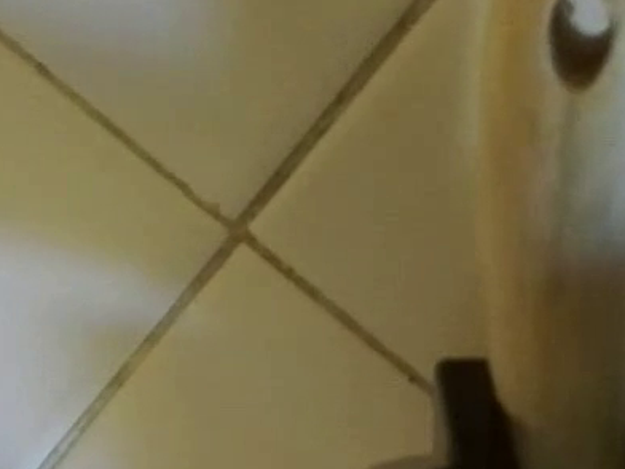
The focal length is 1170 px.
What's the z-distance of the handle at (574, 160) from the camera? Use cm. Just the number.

14.2

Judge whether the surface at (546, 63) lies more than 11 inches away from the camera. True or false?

False.

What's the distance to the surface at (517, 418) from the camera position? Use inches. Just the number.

6.0

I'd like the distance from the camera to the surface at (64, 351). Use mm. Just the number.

221

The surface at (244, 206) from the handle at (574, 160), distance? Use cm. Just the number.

6.5

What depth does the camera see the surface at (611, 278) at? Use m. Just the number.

0.147

